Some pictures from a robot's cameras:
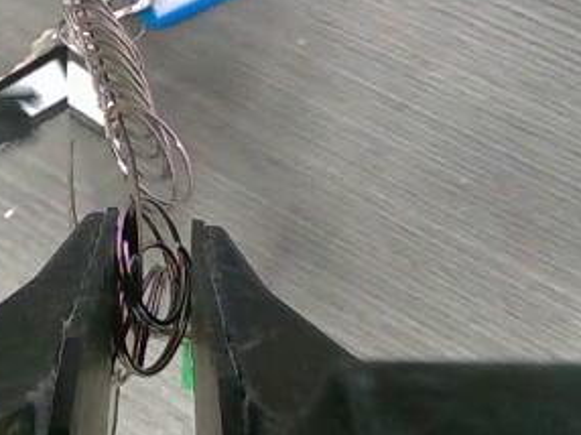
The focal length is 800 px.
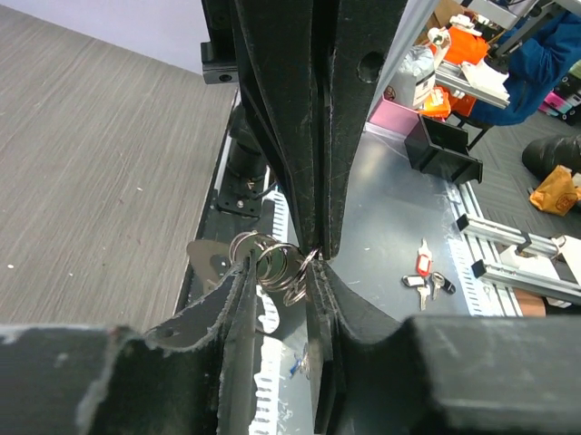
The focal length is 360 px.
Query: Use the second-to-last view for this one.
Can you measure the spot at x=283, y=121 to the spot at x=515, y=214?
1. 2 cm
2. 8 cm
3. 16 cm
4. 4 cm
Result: 2
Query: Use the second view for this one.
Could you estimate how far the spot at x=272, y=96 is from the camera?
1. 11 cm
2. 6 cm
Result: 1
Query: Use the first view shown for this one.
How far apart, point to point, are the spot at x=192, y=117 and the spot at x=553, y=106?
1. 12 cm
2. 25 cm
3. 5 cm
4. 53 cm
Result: 1
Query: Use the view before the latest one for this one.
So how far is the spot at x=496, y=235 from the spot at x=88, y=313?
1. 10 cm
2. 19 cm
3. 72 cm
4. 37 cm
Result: 2
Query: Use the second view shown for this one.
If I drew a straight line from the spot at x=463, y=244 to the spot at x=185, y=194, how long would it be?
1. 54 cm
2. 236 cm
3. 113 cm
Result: 1
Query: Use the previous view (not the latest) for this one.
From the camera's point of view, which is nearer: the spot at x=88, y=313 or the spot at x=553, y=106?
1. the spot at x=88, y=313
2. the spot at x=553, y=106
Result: 1
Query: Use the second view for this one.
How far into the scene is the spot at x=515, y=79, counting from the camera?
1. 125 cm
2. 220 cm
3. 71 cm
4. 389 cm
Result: 1
